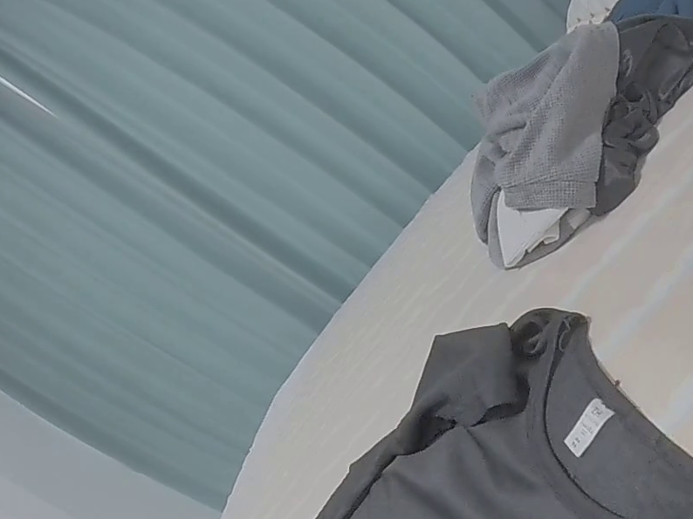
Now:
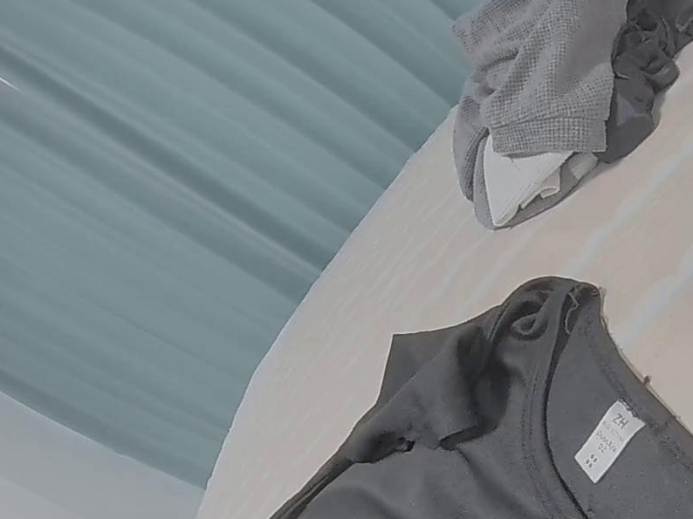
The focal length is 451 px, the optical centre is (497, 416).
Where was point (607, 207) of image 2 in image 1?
[596, 252]
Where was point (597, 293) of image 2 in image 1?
[584, 320]
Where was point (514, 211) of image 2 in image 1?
[522, 254]
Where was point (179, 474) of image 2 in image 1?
[193, 494]
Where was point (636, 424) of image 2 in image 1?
[608, 413]
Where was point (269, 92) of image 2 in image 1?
[295, 131]
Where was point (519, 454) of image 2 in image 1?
[525, 440]
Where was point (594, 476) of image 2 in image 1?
[578, 453]
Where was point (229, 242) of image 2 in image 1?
[252, 272]
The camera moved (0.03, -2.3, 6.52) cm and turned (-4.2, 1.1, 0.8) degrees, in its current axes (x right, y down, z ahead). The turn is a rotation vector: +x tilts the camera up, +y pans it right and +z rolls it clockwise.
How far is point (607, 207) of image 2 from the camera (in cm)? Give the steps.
Same point in image 1: (596, 252)
Lens distortion: too large to triangulate
Estimated depth ≈ 26.2 cm
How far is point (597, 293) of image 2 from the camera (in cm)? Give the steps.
Same point in image 1: (584, 320)
Lens distortion: small
With the camera's turn undone = (584, 320) rotated by (4.2, -1.1, -0.8) degrees = (575, 284)
Disparity in x = 575 - 597 = -22 px
Pixels from centre = 575 - 497 = 78 px
Depth = (focal length · move right - pixels from centre · move ahead) / disparity = (451 · 0.03 - 78 · 6.52) / (-22) = (13.53 - 508.56) / (-22) = -495.03 / (-22) = 22.5 cm
